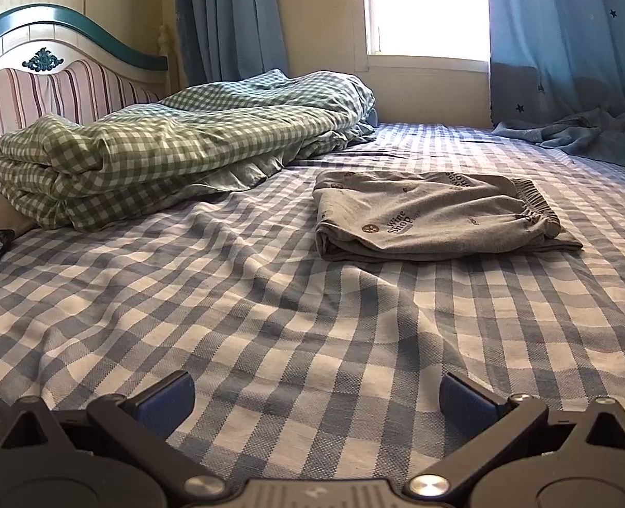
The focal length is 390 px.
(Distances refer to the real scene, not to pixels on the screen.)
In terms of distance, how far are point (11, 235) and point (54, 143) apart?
201 mm

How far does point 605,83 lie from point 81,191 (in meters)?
1.732

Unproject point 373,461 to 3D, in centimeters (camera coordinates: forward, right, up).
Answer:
(14.8, 2.7, -9.0)

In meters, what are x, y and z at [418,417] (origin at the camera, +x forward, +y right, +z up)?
(0.169, 0.051, -0.079)

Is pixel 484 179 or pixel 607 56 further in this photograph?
pixel 607 56

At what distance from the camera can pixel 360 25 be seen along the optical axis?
131.9cm

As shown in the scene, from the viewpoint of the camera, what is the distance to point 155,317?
263 mm

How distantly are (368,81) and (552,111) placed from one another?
752mm

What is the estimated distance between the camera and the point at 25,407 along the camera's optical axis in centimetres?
7.0

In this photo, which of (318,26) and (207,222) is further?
(318,26)

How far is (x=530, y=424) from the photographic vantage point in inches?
2.84

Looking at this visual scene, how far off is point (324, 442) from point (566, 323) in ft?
0.629

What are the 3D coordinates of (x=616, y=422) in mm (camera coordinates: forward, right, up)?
(64, 73, -39)

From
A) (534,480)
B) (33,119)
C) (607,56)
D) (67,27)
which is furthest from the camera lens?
(607,56)

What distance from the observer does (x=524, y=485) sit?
5.0 centimetres

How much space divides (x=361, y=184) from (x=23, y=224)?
550 mm

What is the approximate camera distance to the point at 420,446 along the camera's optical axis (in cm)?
15.3

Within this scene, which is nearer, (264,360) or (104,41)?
(264,360)

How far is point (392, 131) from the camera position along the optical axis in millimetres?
1213

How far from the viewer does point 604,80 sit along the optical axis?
1.096 metres

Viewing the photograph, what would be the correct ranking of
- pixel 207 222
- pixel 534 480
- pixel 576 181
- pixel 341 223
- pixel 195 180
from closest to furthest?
pixel 534 480
pixel 341 223
pixel 207 222
pixel 195 180
pixel 576 181

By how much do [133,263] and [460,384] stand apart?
13.06 inches

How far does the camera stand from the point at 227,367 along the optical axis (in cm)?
21.3
